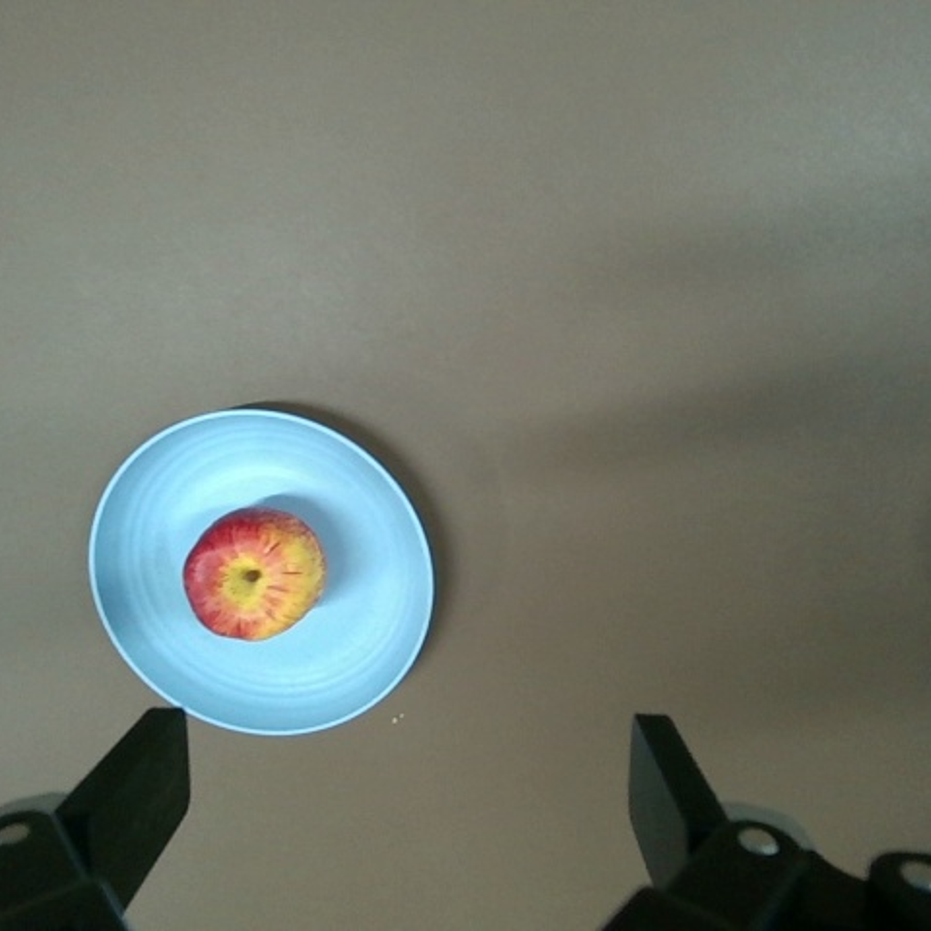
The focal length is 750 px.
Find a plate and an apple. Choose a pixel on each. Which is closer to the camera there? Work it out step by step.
Plate: at (303, 679), depth ≈ 45.8 cm
Apple: at (255, 571), depth ≈ 39.0 cm
Depths: 39.0 < 45.8
Closer to the camera: apple
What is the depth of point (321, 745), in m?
0.482
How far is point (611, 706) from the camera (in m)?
0.463
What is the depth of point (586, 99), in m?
0.378
